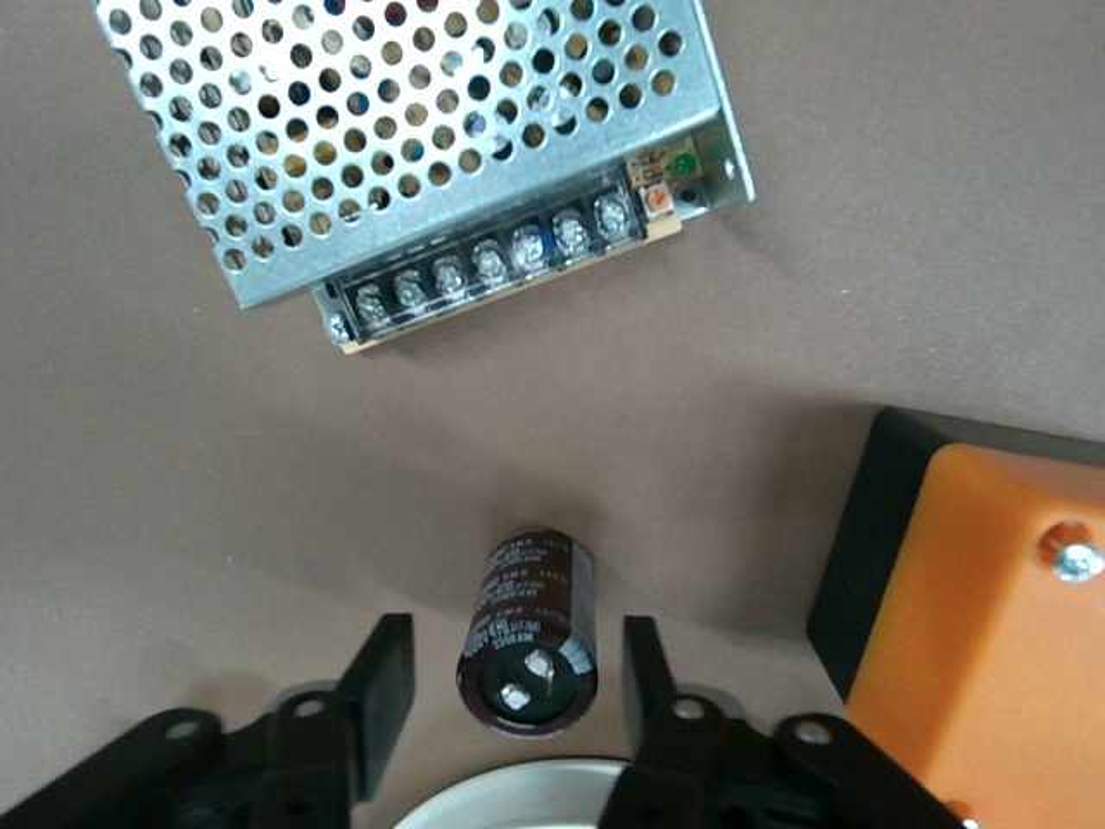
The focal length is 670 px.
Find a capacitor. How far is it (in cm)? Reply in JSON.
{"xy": [527, 610], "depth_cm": 14.2}
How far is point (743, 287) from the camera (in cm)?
15.9
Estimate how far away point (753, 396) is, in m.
0.167
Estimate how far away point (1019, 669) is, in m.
0.115
